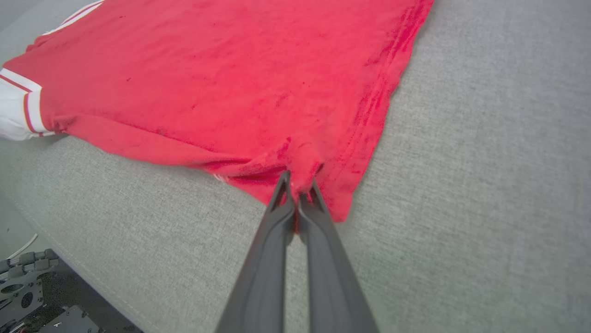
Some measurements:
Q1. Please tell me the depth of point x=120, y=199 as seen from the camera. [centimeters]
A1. Around 17.3 cm.

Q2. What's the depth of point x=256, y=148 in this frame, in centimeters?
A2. Around 16.2 cm.

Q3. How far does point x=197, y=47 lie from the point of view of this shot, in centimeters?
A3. Around 22.0 cm.

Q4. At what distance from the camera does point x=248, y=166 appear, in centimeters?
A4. Around 15.3 cm.

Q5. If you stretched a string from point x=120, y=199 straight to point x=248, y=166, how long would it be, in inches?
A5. Around 4.4 in.

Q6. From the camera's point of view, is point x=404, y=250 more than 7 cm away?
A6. Yes.

